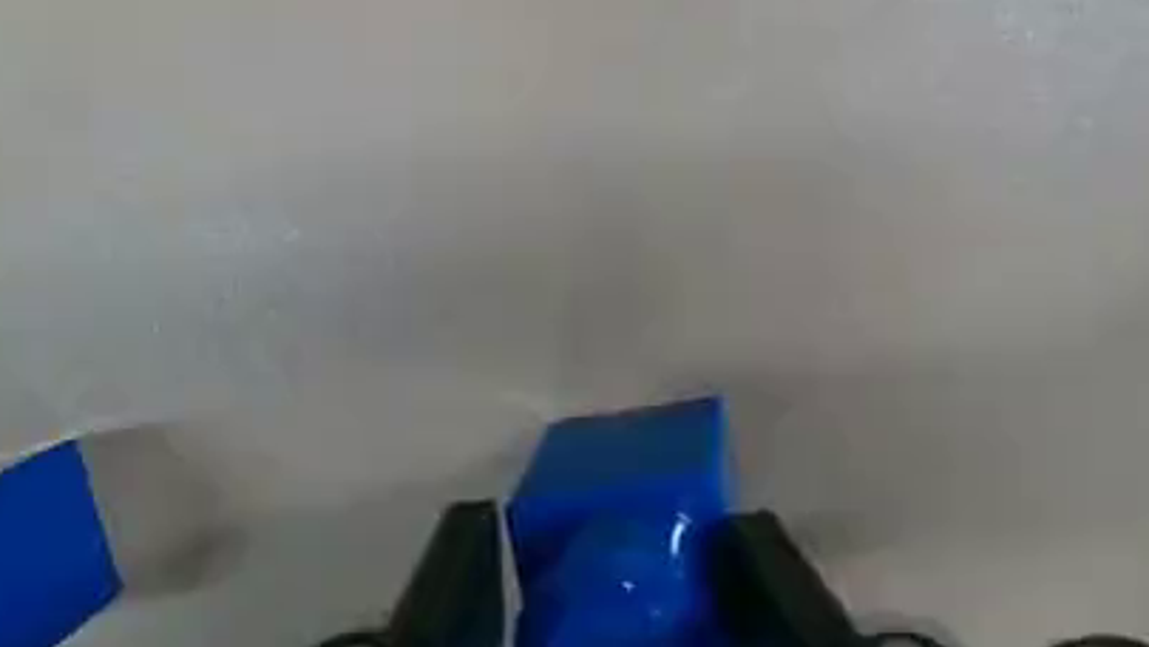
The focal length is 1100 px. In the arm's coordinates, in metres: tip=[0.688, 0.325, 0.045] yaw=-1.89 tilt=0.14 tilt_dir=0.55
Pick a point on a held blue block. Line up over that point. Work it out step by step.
Held blue block: pixel (622, 472)
Where the gripper would land: (627, 545)
Gap right in the image ≈ -0.001 m
Gap up in the image ≈ 0.009 m
Image right, in the arm's axes = (cos(yaw), sin(yaw)) = (cos(-1.89), sin(-1.89)) = (-0.314, -0.949)
Image up, in the arm's axes = (-sin(yaw), cos(yaw)) = (0.949, -0.314)
Move = gap right · image right + gap up · image up = -0.001 · (-0.314, -0.949) + 0.009 · (0.949, -0.314) = (0.009, -0.002) m
New position = tip + move = (0.688, 0.325) + (0.009, -0.002) = (0.697, 0.323) m
Distance to move = √(0.009² + (-0.002)²) = 0.009 m
Lined up already (within 0.02 m)? 0.009 < 0.02, so yes
